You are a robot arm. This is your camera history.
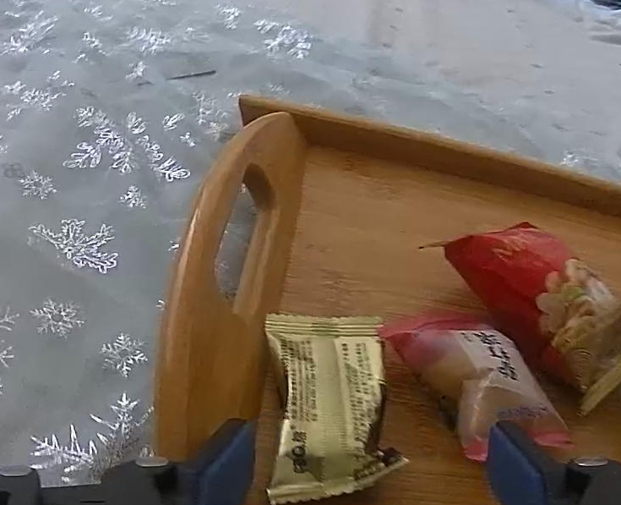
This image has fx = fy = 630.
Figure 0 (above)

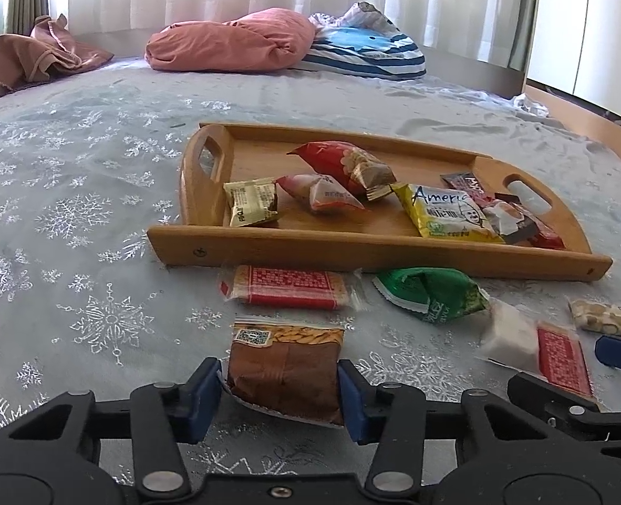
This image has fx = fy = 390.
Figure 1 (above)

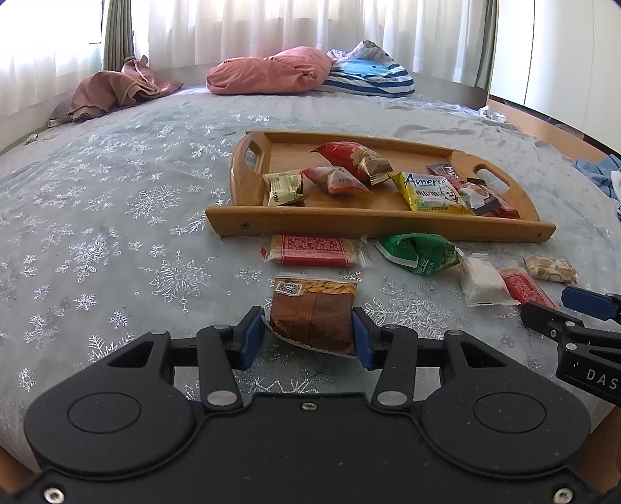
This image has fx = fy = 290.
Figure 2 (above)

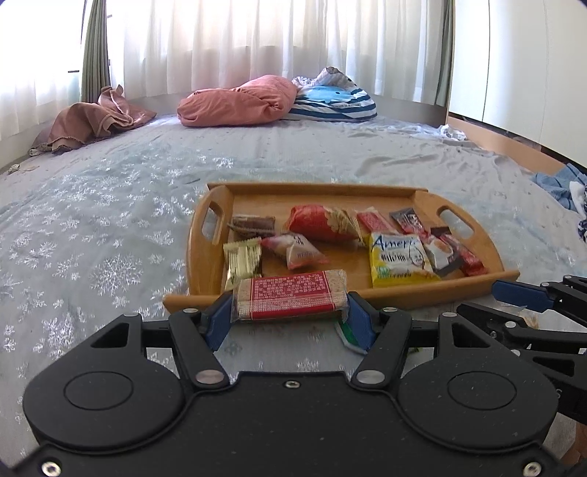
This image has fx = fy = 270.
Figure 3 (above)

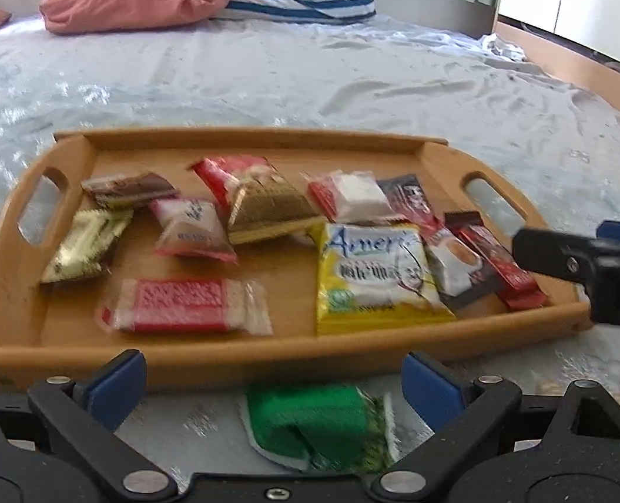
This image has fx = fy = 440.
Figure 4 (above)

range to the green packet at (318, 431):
15 centimeters
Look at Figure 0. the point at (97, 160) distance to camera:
29 centimeters
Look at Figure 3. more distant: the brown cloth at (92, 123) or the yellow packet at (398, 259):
the brown cloth
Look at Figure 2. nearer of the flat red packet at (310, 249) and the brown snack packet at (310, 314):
the brown snack packet
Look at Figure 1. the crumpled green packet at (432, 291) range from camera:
21 centimeters
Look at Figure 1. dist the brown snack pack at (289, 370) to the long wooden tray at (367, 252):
12 centimeters
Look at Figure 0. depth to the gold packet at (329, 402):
19 centimeters
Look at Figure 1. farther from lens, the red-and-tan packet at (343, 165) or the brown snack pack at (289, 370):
the red-and-tan packet
